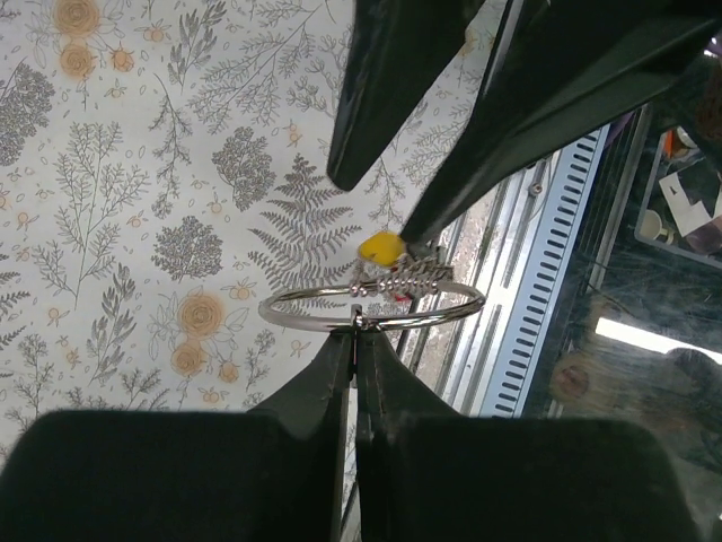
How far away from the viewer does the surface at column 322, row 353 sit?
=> approx. 4.3 inches
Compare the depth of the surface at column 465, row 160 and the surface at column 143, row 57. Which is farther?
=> the surface at column 143, row 57
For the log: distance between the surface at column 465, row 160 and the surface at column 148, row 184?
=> approx. 14.7 inches
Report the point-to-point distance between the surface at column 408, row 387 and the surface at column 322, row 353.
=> approx. 1.1 inches
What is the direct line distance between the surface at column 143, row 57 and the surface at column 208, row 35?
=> approx. 2.4 inches
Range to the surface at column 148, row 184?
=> approx. 15.4 inches
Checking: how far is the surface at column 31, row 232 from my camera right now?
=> approx. 15.1 inches
